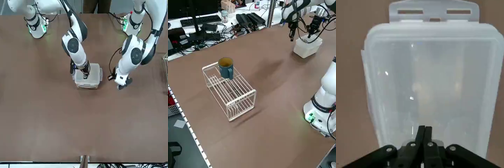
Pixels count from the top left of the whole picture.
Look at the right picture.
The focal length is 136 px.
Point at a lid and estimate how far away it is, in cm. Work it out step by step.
Position in the image: (430, 84)
Edges: (363, 67), (498, 81)
Size in the image = sqrt((498 - 363)^2 + (81 - 67)^2) = 136 px
Physical size ≈ 25.4 cm
Distance = focal length * physical size / size in the image = 136 * 25.4 / 136 = 25.4 cm
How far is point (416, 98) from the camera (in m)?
0.265
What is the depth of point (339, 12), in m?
0.230
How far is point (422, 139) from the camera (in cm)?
11.8
